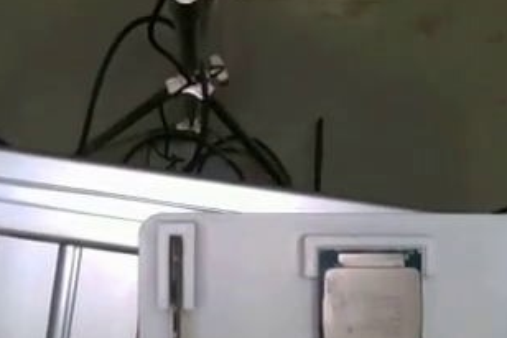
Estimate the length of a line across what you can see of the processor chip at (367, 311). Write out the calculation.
True span ≈ 4.3 cm
Opposite edges: (320, 311), (422, 311)
Apparent span = 422 - 320 = 102 px
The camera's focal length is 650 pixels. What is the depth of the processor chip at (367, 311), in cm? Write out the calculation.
Distance from the camera = focal length × true span / apparent span = 650 × 4.3 / 102 = 27.4 cm
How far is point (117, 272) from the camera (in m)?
0.289
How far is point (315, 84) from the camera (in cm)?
116.1
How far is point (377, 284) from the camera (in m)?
0.274
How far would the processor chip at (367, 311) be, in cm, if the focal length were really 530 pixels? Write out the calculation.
Distance from the camera = focal length × true span / apparent span = 530 × 4.3 / 102 = 22.3 cm
